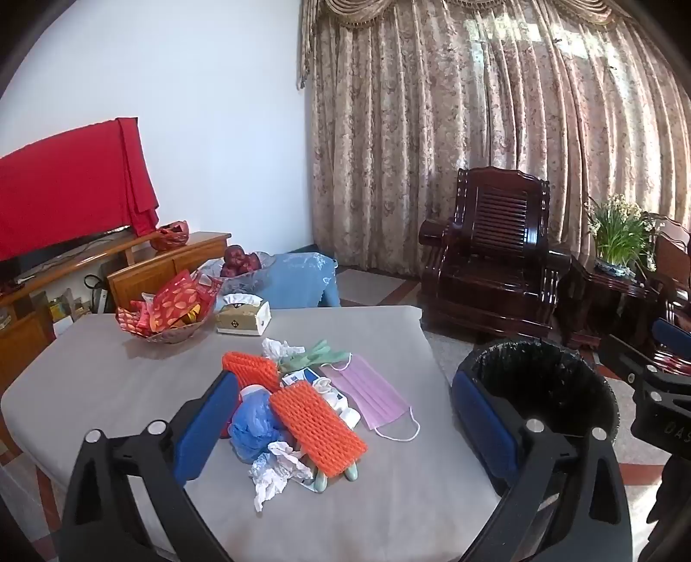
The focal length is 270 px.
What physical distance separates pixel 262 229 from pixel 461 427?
2.300 metres

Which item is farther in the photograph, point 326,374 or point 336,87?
point 336,87

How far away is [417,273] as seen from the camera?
2237 millimetres

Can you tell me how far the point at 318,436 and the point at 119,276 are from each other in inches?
52.14

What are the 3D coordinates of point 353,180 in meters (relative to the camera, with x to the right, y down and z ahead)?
(0.062, -1.038, 2.275)

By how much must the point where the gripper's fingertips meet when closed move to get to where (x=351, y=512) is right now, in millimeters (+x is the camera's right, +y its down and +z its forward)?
(7, 218, 101)

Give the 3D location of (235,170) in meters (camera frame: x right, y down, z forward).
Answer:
(-0.907, -1.014, 1.868)

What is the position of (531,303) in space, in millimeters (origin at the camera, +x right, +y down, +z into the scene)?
(918, 46, 1078)

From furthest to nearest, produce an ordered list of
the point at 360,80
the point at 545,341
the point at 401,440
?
the point at 360,80
the point at 545,341
the point at 401,440

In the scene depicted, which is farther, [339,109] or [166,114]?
[339,109]

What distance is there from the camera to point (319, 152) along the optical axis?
7.833ft

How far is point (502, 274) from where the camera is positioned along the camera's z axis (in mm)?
1345

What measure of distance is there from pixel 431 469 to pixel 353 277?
6.819 feet

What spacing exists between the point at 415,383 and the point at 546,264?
1034 millimetres

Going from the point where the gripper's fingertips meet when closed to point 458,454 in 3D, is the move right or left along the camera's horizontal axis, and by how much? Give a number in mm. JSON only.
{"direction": "right", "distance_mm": 154}

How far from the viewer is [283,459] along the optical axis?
10.26 inches

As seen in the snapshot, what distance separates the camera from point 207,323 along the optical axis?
0.645 m

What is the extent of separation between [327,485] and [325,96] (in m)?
2.908

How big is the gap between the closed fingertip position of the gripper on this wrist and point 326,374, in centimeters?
35.1

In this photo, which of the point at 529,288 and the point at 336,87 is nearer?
the point at 529,288

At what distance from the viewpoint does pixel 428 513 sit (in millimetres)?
219

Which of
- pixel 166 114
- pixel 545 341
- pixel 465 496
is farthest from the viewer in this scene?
pixel 166 114

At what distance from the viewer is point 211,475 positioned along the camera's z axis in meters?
0.262

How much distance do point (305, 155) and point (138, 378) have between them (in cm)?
262.7

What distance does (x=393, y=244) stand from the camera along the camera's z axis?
7.451ft

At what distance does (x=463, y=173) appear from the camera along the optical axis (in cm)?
161.7

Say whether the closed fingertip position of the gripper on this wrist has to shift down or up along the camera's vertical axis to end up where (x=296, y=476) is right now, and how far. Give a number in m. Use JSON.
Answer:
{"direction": "down", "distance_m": 0.186}
